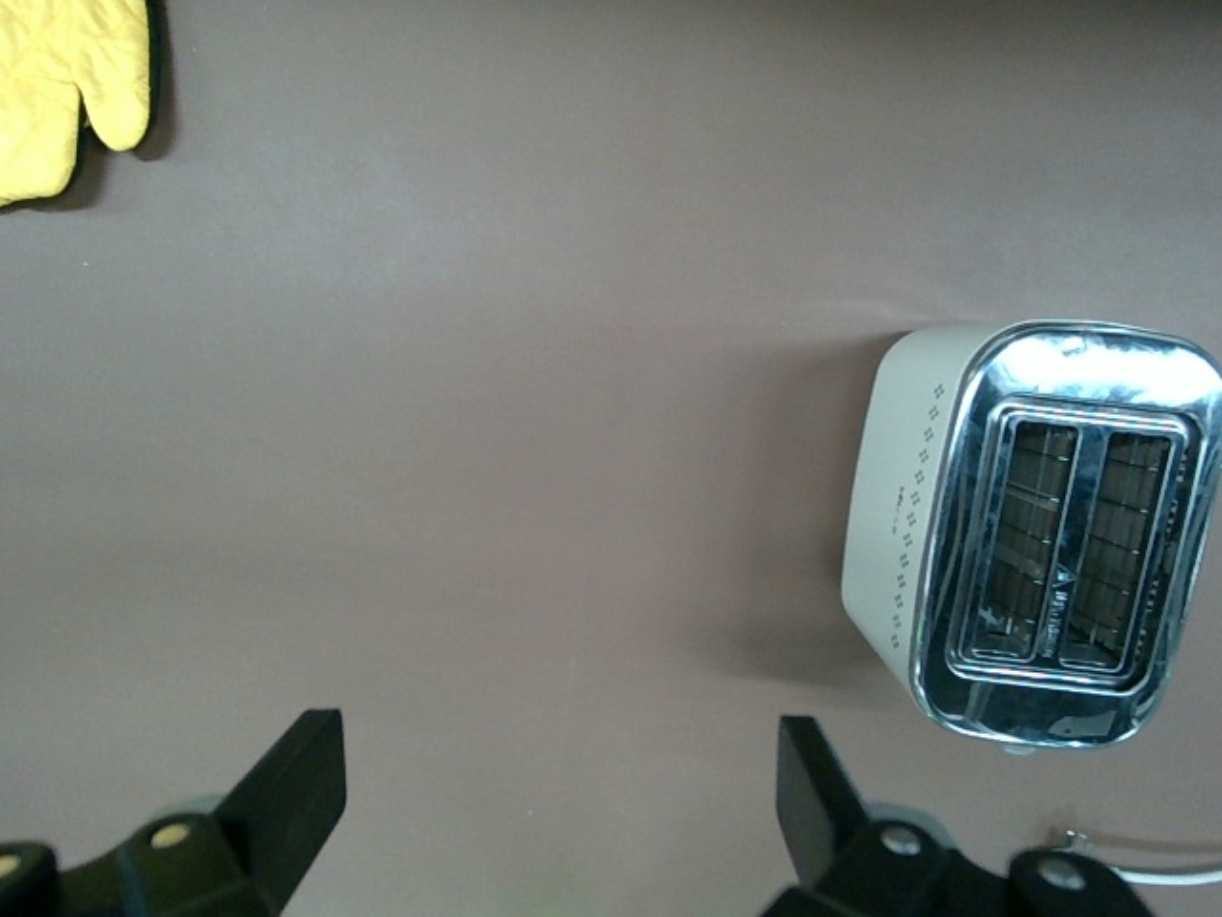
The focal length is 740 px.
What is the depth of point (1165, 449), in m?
0.41
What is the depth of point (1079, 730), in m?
0.44
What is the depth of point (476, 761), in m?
0.64
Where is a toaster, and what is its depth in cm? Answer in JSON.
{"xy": [1037, 478], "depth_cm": 43.7}
